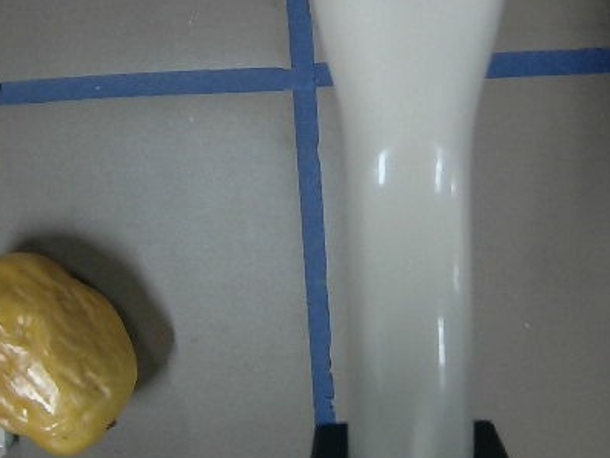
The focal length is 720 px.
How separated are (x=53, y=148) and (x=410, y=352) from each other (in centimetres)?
24.4

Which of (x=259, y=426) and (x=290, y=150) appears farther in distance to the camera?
(x=259, y=426)

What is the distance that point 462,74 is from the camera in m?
0.13

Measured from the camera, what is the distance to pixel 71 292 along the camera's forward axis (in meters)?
0.32

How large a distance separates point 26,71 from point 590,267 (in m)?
0.26

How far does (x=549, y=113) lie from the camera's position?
0.28m

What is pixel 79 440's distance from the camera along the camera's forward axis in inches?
12.19

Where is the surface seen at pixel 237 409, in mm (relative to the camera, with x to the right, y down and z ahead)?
(-32, 86, 346)

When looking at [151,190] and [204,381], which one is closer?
[151,190]

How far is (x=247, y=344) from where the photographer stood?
1.101 feet

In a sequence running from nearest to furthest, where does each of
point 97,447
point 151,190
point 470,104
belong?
point 470,104, point 151,190, point 97,447

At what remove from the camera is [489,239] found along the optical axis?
0.30 meters

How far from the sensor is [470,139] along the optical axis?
0.14 m

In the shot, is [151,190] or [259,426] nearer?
[151,190]

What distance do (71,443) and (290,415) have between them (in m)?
0.10

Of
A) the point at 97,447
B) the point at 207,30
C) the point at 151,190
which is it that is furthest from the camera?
the point at 97,447

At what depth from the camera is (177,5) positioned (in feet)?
0.98

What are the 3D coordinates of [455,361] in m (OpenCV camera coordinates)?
(0.028, 0.025, 0.134)

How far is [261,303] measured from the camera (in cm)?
32.8

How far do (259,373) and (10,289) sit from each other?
0.375ft

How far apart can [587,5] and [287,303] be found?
0.18 m

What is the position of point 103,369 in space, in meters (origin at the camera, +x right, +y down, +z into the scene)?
(-0.085, 0.059, 0.311)

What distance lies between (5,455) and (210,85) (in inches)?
8.90
